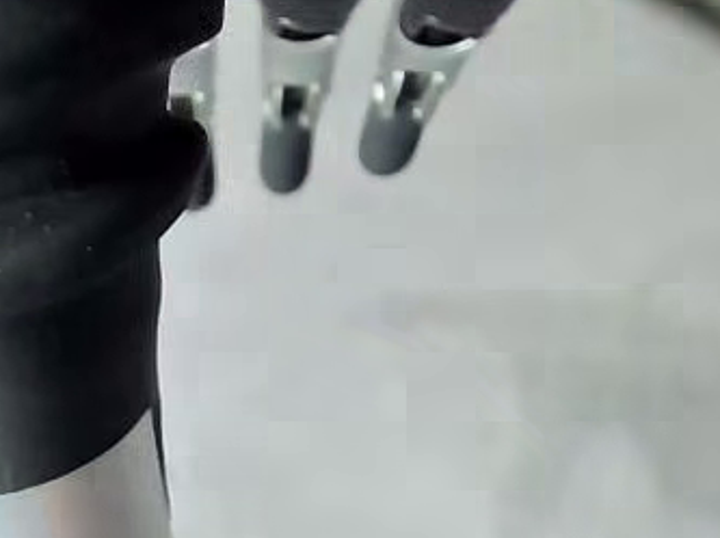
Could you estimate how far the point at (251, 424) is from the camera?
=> Roughly 9.6 in
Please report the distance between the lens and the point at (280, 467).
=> Roughly 9.4 in
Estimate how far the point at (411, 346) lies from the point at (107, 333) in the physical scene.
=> Roughly 9.0 in
